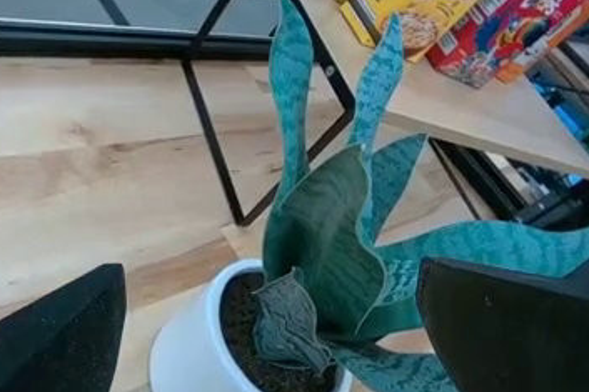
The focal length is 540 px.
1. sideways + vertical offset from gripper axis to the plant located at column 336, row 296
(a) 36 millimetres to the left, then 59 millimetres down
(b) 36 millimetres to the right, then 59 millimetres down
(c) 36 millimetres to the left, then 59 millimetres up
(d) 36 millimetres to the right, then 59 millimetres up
b
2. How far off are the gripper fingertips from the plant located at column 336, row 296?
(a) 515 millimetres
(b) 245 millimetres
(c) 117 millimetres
c
